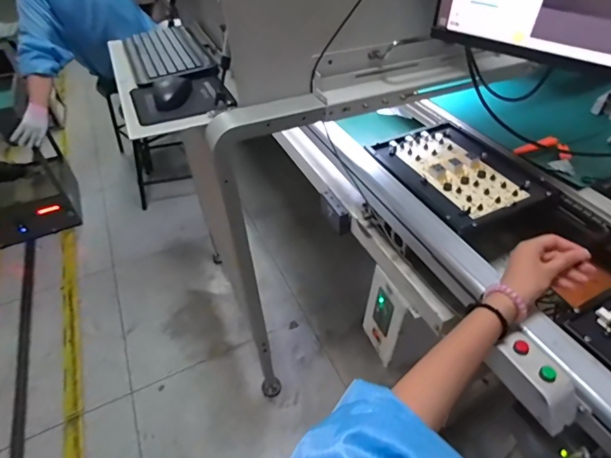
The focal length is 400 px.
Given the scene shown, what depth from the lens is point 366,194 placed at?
76.2cm

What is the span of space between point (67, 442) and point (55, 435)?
51 millimetres

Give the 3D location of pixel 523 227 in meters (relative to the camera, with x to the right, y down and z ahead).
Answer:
(0.433, -0.003, 0.757)

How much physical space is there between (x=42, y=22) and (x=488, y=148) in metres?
1.75

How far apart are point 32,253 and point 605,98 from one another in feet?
7.08

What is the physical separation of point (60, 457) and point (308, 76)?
4.163 ft

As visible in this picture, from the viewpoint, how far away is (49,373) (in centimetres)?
140.2

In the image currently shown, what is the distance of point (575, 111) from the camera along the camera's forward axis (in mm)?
911

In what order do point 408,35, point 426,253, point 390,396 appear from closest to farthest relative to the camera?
1. point 390,396
2. point 426,253
3. point 408,35

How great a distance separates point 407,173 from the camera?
770 mm

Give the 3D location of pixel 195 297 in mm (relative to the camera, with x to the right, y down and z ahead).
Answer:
(-429, 271, 1602)

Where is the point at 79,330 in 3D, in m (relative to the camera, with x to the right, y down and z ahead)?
(-0.824, 0.372, 1.518)

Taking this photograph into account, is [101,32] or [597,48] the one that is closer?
[597,48]

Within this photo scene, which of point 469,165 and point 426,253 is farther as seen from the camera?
point 469,165

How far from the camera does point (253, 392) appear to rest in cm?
125.6

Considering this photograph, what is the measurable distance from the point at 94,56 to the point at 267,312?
1396 millimetres

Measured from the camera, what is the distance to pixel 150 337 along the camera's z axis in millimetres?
1481

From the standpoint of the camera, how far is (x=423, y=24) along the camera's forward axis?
709mm

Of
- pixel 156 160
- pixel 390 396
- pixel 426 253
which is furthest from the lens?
pixel 156 160

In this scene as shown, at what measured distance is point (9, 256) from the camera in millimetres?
1830

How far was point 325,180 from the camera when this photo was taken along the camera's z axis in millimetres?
964

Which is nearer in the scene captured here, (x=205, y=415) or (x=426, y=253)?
(x=426, y=253)

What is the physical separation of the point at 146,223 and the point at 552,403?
186.1 centimetres
